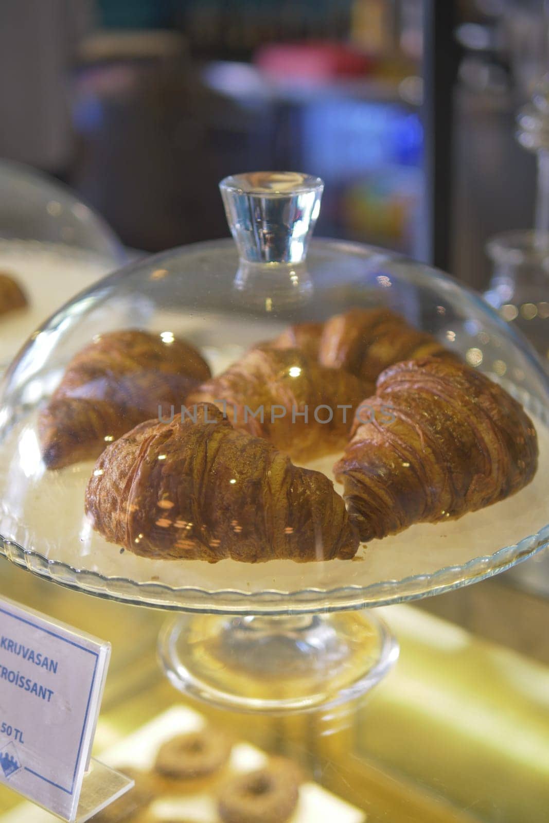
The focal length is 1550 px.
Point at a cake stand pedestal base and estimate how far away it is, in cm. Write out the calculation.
Location: (276, 659)
Edges: (160, 661), (397, 656)
Span in the image = √((397 − 160)² + (661 − 656)²) = 237 px
Actual span ≈ 13.7 cm
Distance = focal length × actual span ÷ span in the image = 1550 × 13.7 ÷ 237 = 89.6 cm
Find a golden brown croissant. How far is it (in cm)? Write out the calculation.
Location: (214, 496)
Edges: (93, 474), (347, 521)
Span in the image = √((347 − 93)² + (521 − 474)²) = 258 px
Actual span ≈ 12.9 cm
Distance = focal length × actual span ÷ span in the image = 1550 × 12.9 ÷ 258 = 77.5 cm
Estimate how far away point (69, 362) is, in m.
0.894
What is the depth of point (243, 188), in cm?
83.6
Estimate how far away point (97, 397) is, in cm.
85.0
